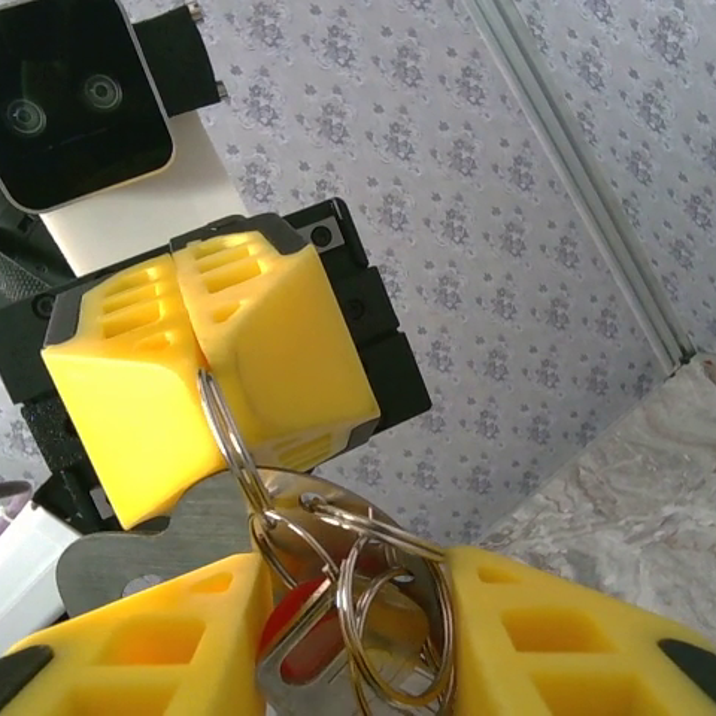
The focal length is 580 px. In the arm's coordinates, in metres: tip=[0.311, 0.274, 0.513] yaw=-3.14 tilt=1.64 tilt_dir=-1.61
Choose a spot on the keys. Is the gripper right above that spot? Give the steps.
Keys: pixel (300, 612)
Where the gripper would land: (353, 579)
Gap right in the picture: about -0.003 m
Gap up in the picture: about -0.013 m
Picture right, in the arm's axes = (cos(yaw), sin(yaw)) = (cos(-3.14), sin(-3.14)) = (-1.000, -0.002)
Picture up, in the arm's axes = (-sin(yaw), cos(yaw)) = (0.002, -1.000)
Move = gap right * picture right + gap up * picture up = -0.003 * (-1.000, -0.002) + (-0.013) * (0.002, -1.000) = (0.003, 0.013) m
Goal = tip + move = (0.311, 0.274) + (0.003, 0.013) = (0.314, 0.287) m
Length of the move = sqrt(0.003^2 + 0.013^2) = 0.013 m
Lined up (within 0.02 m)? 0.013 < 0.02, so yes
